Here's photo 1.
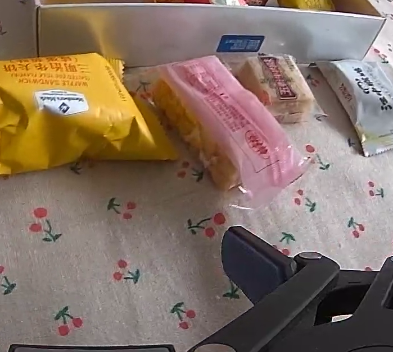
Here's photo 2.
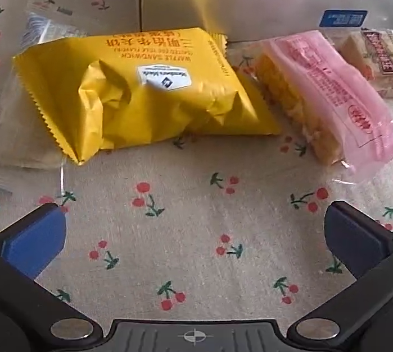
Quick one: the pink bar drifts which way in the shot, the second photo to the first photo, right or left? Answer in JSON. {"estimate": "left"}
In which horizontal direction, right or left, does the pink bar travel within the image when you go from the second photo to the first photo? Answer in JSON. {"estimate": "left"}
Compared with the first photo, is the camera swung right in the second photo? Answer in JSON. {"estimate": "no"}
